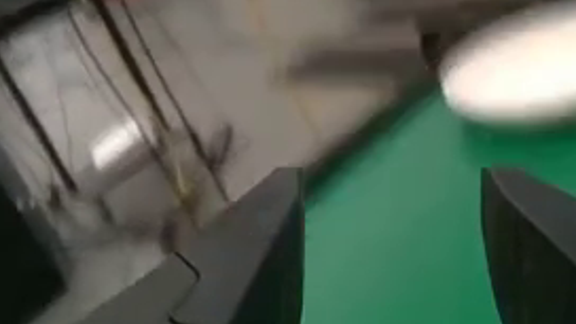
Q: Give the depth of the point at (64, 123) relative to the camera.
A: Its depth is about 339cm.
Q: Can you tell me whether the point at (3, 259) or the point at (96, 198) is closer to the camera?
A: The point at (3, 259) is in front.
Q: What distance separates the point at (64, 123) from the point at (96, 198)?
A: My estimate is 39cm.
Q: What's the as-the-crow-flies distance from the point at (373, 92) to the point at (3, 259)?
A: 172cm or so.
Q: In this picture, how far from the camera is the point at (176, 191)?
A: About 313cm from the camera.
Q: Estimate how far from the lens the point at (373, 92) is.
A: Roughly 325cm.
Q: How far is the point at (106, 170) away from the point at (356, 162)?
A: Roughly 270cm.
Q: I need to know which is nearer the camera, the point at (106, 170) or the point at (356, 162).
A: The point at (356, 162) is closest.
